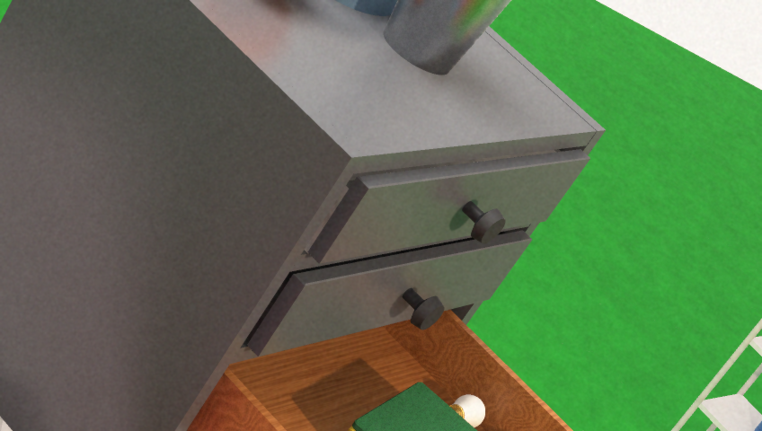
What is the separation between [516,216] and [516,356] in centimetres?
246.7

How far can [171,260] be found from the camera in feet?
4.12

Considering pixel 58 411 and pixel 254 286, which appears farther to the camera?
pixel 58 411

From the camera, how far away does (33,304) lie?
133.2 cm

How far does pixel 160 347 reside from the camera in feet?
4.16

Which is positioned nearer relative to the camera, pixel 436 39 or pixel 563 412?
pixel 436 39

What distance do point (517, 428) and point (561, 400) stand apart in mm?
2338

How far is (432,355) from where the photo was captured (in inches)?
60.26

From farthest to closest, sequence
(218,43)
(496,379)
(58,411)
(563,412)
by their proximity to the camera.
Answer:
1. (563,412)
2. (496,379)
3. (58,411)
4. (218,43)

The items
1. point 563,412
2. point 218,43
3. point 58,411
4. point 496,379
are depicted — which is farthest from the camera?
point 563,412

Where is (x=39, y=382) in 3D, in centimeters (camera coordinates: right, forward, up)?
(-24.8, 133.5, -12.2)

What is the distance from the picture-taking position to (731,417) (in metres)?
3.37

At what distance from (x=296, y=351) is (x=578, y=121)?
0.942 ft

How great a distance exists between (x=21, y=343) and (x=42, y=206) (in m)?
0.10

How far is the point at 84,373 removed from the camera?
1309 millimetres

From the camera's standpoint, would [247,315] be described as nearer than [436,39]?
Yes

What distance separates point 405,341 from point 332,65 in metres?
0.35

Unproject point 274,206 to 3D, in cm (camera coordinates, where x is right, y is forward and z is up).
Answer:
(-7.0, 120.2, 0.6)

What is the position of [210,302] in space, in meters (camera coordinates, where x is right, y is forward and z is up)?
(-0.115, 1.239, -0.059)

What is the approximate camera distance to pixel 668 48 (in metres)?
6.27

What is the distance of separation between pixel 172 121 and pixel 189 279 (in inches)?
4.26

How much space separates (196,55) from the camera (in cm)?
122.7

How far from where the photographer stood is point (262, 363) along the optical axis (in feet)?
4.63
